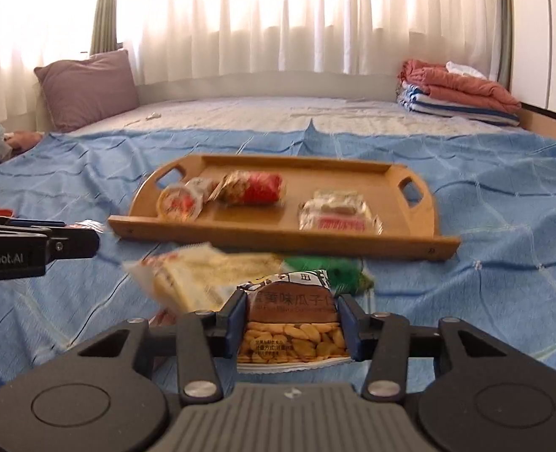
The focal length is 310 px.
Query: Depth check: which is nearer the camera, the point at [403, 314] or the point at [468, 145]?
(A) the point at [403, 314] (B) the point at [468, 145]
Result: (A) the point at [403, 314]
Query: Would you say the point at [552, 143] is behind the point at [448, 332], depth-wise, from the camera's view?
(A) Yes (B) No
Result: (A) Yes
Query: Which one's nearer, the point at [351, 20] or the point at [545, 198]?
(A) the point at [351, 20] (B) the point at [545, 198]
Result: (B) the point at [545, 198]
